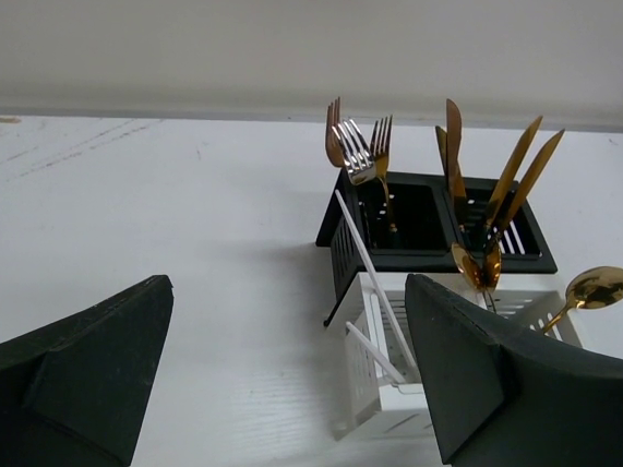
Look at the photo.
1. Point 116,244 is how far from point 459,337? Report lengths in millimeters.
436 millimeters
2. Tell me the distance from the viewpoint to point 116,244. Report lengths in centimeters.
45.7 centimeters
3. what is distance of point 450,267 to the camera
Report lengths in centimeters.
35.9 centimeters
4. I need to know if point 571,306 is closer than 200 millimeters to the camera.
no
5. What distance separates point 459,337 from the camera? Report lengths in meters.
0.099 meters
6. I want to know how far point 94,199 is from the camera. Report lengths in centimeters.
48.5 centimeters
